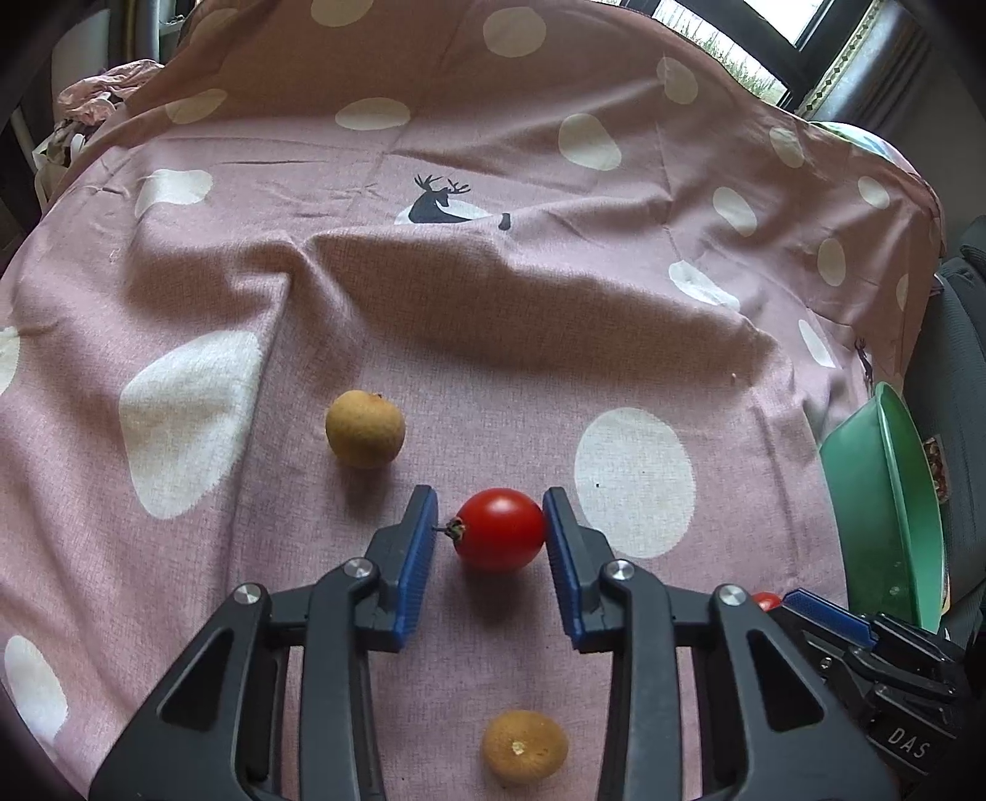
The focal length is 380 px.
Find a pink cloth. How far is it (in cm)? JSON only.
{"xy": [535, 363], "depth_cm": 16.6}
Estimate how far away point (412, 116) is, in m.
0.258
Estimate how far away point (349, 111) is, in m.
0.244
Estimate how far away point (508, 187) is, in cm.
23.9
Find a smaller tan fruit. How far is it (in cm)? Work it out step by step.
Location: (364, 426)
Edges: (325, 420), (404, 440)
Apparent size = √((404 - 325)² + (440 - 420)²) = 81 px
Physical size ≈ 2.6 cm
Distance from the camera = focal length × physical size / apparent size = 380 × 2.6 / 81 = 12.2 cm
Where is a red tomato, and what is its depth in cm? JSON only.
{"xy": [498, 529], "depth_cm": 10.4}
